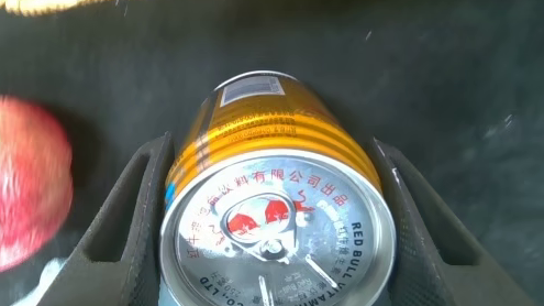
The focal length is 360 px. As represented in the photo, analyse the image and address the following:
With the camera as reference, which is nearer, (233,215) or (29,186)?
(233,215)

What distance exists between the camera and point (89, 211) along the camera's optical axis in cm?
17.2

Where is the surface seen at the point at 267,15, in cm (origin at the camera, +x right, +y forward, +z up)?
(-0.2, 14.4, 5.4)

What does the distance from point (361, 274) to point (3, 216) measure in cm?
11.5

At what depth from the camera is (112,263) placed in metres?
0.081

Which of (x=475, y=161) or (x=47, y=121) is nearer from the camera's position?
(x=47, y=121)

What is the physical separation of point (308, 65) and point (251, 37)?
0.026m

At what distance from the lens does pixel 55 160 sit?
0.133m

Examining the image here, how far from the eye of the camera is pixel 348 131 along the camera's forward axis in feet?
0.538

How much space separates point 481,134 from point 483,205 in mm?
37

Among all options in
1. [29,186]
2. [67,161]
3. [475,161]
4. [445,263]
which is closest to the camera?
[445,263]

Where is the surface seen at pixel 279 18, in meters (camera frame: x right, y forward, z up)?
(0.003, 0.145, 0.053)

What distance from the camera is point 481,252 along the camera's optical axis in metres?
0.091

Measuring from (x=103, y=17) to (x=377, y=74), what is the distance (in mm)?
115

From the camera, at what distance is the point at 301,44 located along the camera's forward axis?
14.9 centimetres

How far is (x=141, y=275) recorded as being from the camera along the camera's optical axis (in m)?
0.083

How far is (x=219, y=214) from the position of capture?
93mm
